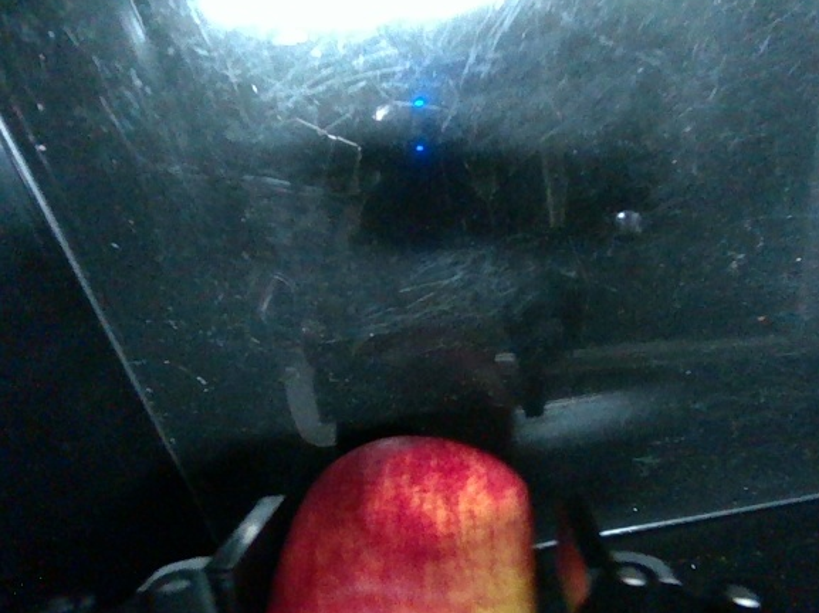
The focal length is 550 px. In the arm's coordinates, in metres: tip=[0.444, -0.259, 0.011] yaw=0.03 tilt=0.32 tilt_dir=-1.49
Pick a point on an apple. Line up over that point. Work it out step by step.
Apple: pixel (405, 542)
Where the gripper would land: (426, 473)
Offset right in the picture ≈ -0.002 m
Offset up in the picture ≈ 0.019 m (measured parallel to the ground, though from here the point appears below the landing spot)
Picture right, in the arm's axes = (cos(yaw), sin(yaw)) = (cos(0.03), sin(0.03)) = (1.000, 0.030)
Picture up, in the arm's axes = (-sin(yaw), cos(yaw)) = (-0.030, 1.000)
Move = offset right * picture right + offset up * picture up = -0.002 * (1.000, 0.030) + 0.019 * (-0.030, 1.000) = (-0.003, 0.019) m
Target = tip + move = (0.444, -0.259) + (-0.003, 0.019) = (0.441, -0.240) m
Length of the move = sqrt((-0.003)^2 + 0.019^2) = 0.019 m
Lined up before the move (within 0.02 m)? 0.019 < 0.02, so yes
